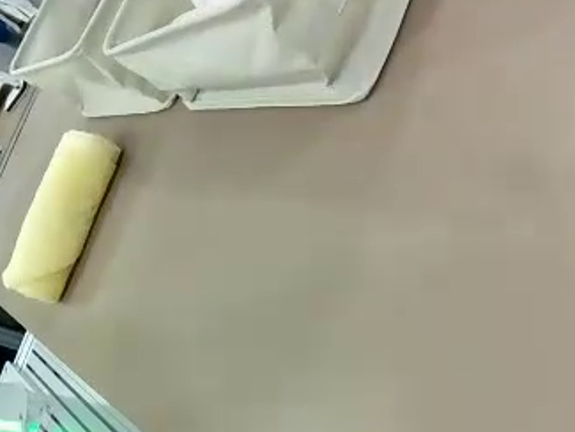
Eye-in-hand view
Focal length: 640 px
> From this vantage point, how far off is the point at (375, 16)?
About 505 millimeters.
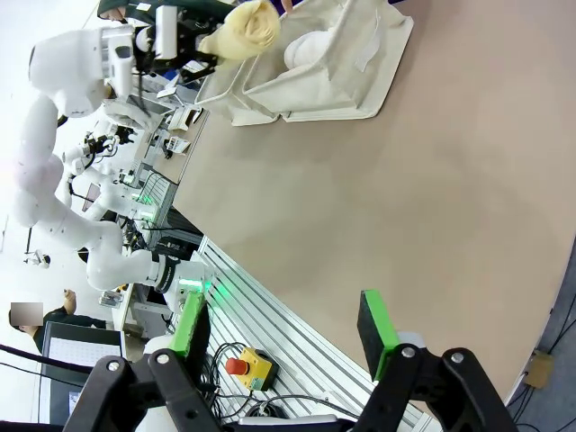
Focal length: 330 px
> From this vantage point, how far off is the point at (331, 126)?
About 553 millimeters.
